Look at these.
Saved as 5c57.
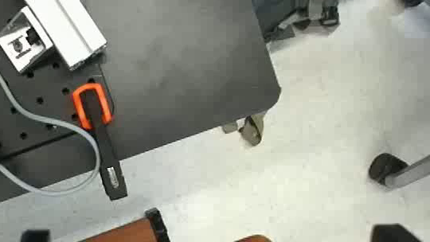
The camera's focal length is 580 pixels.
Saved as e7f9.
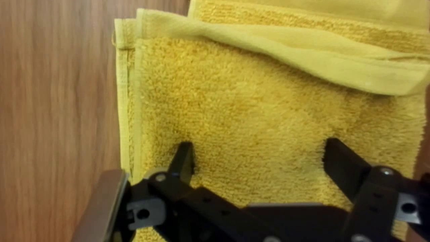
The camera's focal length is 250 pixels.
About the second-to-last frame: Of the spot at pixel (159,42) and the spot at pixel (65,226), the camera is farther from the spot at pixel (65,226).
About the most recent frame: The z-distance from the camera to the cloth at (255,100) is 0.15 metres.
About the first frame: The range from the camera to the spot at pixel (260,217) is 1.31 metres.
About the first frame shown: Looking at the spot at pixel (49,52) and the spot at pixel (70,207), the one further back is the spot at pixel (70,207).
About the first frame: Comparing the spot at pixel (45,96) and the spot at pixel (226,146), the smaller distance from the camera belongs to the spot at pixel (45,96).
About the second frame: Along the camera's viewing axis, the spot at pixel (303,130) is 0.16 metres out.
